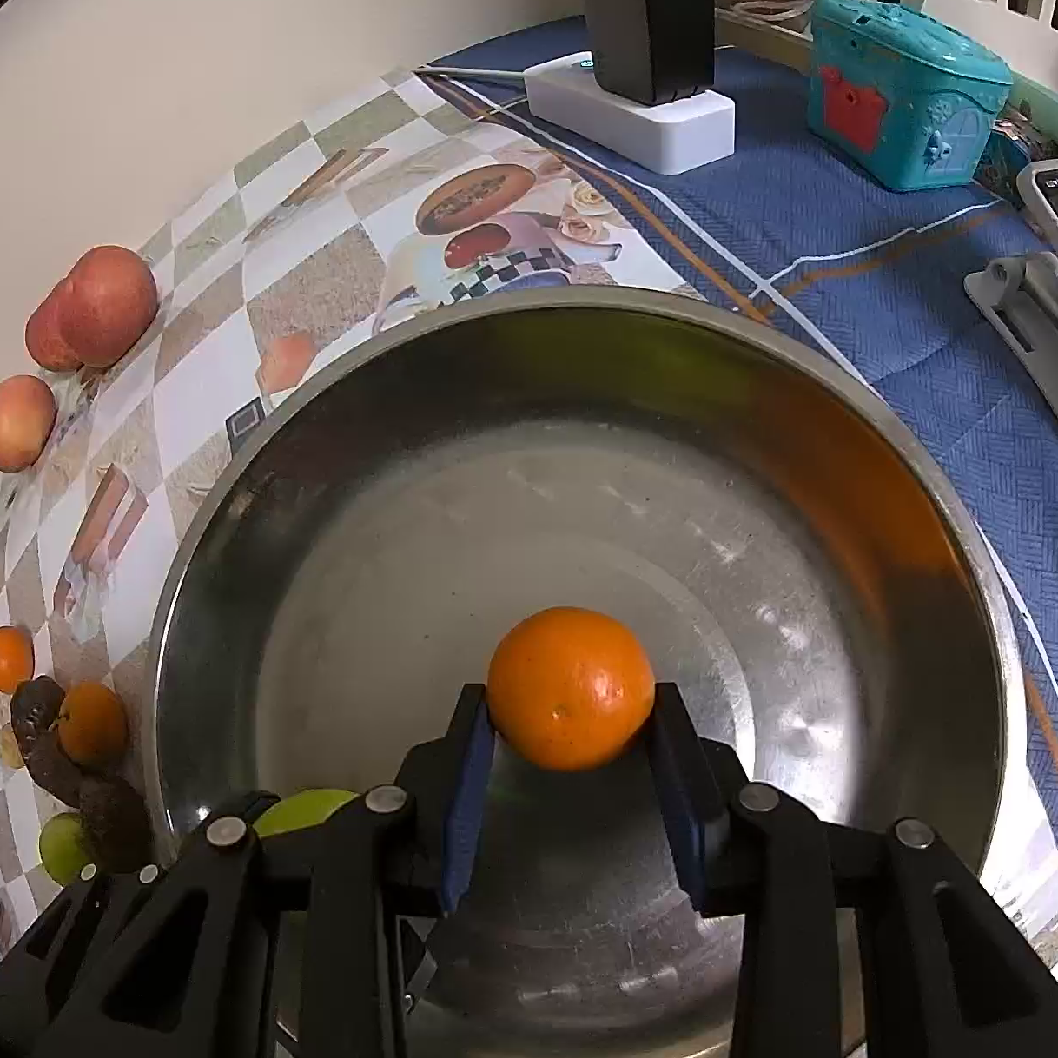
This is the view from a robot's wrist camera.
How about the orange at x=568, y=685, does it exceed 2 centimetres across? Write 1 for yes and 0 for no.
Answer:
1
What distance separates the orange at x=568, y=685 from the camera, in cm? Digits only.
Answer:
10.3
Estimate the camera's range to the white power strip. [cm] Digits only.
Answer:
16.6
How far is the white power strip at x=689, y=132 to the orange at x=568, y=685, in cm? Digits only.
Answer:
22.2
